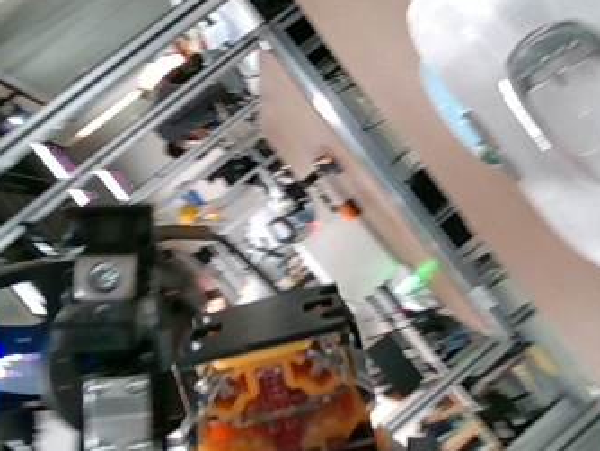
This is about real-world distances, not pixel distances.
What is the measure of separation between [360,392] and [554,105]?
292 mm

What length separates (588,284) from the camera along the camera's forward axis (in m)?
1.035

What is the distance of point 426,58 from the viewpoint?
0.487m

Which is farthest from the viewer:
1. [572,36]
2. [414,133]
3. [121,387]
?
[414,133]

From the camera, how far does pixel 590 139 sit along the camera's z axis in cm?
36.3

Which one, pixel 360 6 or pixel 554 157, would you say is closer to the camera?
pixel 554 157

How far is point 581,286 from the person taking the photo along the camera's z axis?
3.502 ft

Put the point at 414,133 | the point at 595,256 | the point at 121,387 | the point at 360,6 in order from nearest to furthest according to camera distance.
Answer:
the point at 121,387 → the point at 595,256 → the point at 360,6 → the point at 414,133

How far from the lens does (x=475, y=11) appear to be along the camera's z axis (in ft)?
1.242

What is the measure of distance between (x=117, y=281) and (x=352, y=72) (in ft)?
3.605

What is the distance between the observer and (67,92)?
135.9 centimetres

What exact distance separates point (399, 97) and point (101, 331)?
3.148 feet

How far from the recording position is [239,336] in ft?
0.449

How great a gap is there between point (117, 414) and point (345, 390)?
0.237 m

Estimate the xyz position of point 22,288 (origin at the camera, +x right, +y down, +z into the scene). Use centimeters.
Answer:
(-14.7, 3.4, 38.6)

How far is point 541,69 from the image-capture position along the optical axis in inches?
14.01

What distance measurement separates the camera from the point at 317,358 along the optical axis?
13.0cm

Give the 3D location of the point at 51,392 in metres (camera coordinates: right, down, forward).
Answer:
(-0.118, 0.080, 0.344)

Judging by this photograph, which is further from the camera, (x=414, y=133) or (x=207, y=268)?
(x=414, y=133)

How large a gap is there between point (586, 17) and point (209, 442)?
0.249 metres

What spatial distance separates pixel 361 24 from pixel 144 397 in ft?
2.950

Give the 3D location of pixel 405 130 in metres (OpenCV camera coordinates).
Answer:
(0.208, -0.187, 1.352)

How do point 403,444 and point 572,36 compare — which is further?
point 572,36
